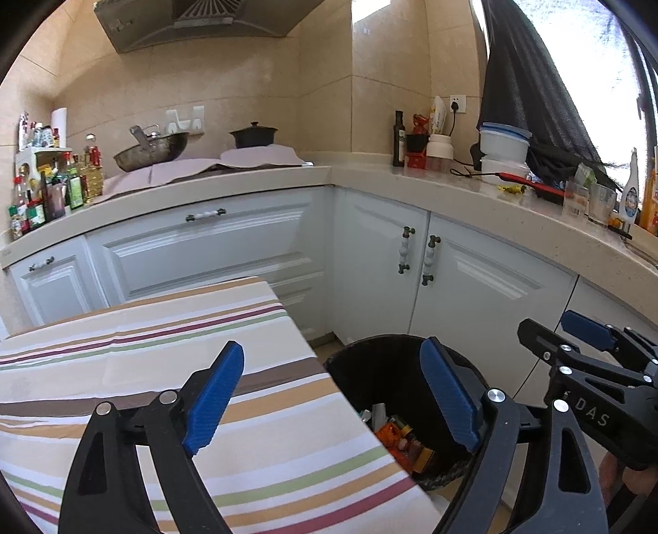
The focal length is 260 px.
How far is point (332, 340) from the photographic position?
1.145 metres

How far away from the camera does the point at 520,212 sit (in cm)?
31.6

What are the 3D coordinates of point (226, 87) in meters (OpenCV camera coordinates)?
(-0.501, -0.884, 0.954)

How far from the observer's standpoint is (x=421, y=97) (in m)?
0.926

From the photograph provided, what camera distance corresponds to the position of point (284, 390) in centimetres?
25.2

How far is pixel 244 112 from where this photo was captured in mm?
1058

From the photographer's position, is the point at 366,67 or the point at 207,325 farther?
the point at 366,67

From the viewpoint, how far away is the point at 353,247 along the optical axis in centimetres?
81.9

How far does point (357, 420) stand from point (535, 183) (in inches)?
31.48

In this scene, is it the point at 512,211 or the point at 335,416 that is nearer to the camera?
the point at 335,416

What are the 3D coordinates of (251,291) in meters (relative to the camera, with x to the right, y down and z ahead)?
(-0.139, 0.043, 0.443)

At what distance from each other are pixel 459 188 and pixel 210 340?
19.07 inches

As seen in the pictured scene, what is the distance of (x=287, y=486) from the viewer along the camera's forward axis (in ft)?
0.499

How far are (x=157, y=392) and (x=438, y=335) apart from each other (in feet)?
1.923

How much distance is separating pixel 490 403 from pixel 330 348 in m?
1.096

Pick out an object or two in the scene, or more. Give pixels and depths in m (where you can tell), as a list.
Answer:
- striped tablecloth (118,371)
- small yellow wrapper (512,188): 0.502 m
- black bin (369,371): 0.438 m

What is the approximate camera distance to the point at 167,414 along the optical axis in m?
0.058

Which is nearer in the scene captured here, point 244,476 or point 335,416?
point 244,476
